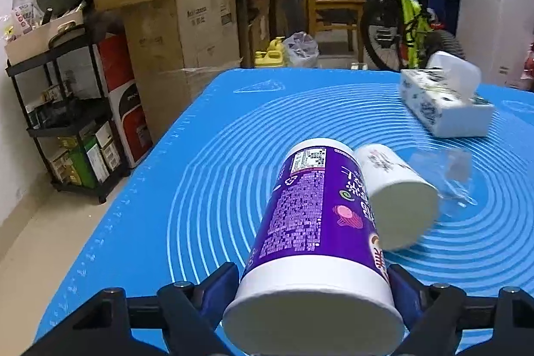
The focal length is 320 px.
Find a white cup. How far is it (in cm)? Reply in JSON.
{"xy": [395, 199], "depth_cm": 22.8}
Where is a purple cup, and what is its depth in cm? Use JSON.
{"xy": [313, 221], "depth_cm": 13.4}
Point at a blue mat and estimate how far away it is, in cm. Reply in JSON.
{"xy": [529, 237], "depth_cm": 26.1}
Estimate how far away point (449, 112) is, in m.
0.369
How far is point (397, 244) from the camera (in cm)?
25.1
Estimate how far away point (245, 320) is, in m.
0.108
